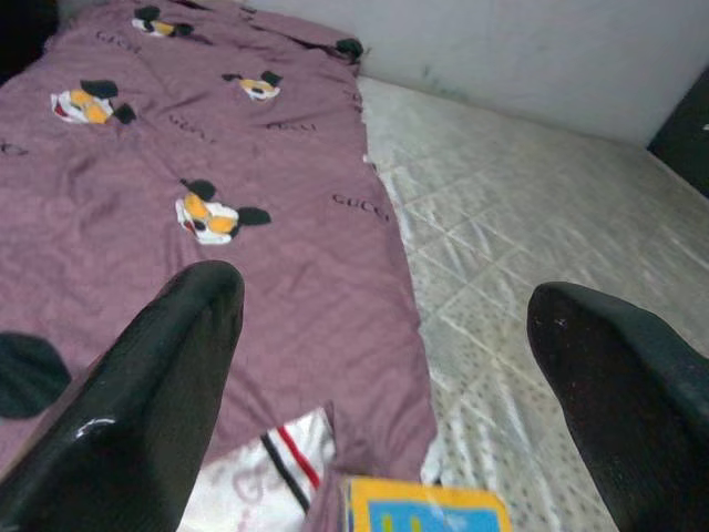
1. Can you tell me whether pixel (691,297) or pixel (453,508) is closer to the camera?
pixel (453,508)
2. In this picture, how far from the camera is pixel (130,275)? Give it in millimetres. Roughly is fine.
about 490 mm
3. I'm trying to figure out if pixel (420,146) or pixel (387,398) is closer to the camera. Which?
pixel (387,398)
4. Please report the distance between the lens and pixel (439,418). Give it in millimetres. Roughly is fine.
about 494 mm
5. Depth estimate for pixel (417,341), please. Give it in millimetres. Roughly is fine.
about 531 mm
